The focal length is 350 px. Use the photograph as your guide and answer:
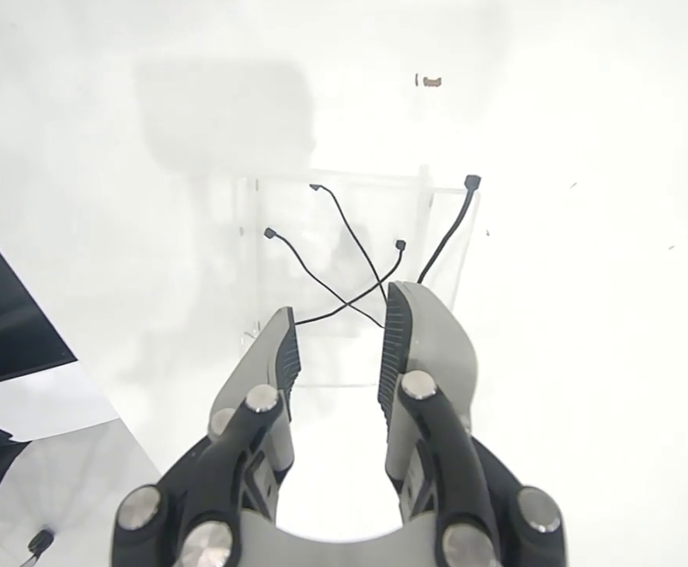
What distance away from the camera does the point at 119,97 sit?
14.7 cm

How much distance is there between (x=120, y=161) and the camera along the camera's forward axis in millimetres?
155

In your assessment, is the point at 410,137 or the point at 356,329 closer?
the point at 410,137

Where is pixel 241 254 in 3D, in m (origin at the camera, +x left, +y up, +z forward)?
(0.051, 0.013, 0.175)

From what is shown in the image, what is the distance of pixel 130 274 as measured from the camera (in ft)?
0.562

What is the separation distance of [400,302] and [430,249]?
0.080m

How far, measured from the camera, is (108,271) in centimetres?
17.0

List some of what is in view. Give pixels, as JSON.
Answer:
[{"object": "clear box", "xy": [422, 182]}]

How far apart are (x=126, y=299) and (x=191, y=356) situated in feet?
0.146

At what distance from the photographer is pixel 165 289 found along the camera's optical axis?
0.176 m

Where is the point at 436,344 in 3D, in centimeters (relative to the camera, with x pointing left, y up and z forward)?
(-2.6, -1.8, 9.8)

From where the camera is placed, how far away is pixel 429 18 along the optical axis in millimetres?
150

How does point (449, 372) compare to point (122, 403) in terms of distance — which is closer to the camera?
point (449, 372)

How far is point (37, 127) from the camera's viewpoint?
0.147 metres

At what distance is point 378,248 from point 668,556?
1.408 ft

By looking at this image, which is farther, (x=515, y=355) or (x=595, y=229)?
(x=515, y=355)

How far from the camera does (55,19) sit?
13.6 centimetres

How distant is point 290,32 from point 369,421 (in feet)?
0.688
